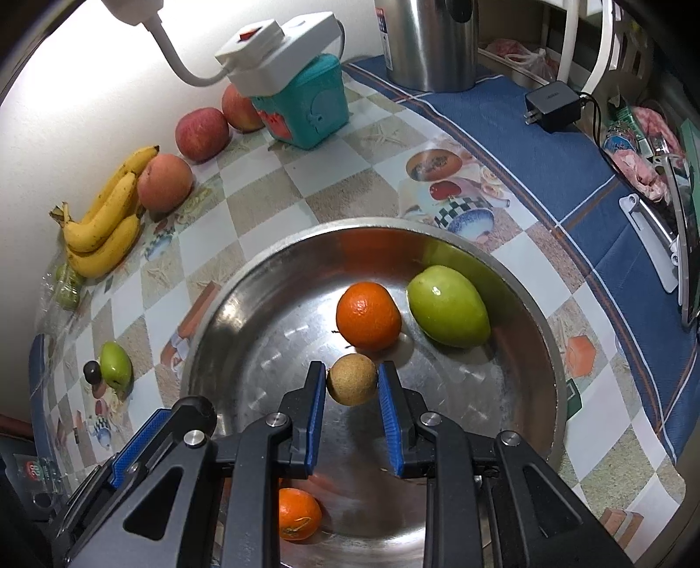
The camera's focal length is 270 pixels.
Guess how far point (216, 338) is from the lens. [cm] ~16.5 cm
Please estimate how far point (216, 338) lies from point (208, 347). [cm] ~0.8 cm
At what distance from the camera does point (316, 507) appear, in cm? ~12.5 cm
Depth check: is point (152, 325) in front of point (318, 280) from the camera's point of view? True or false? false
